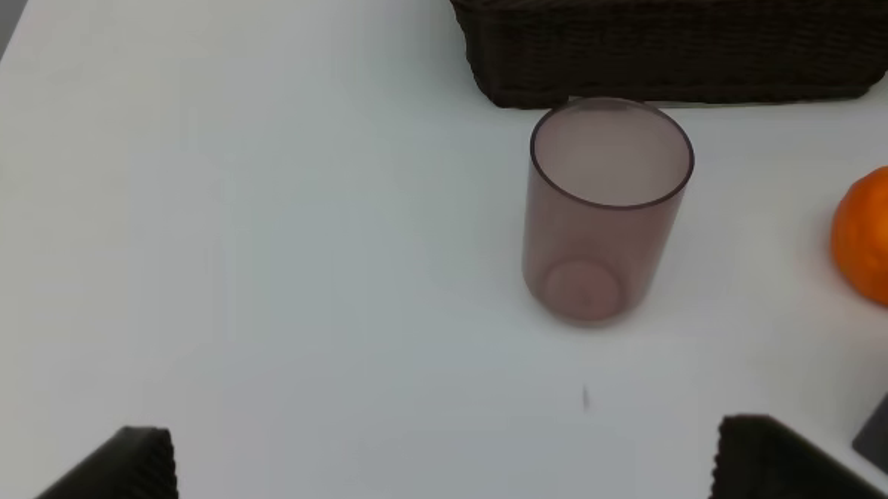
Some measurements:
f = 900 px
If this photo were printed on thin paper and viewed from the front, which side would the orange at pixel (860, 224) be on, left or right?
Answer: right
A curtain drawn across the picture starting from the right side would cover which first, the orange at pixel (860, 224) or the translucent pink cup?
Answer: the orange
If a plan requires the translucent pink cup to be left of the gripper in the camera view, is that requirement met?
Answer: no
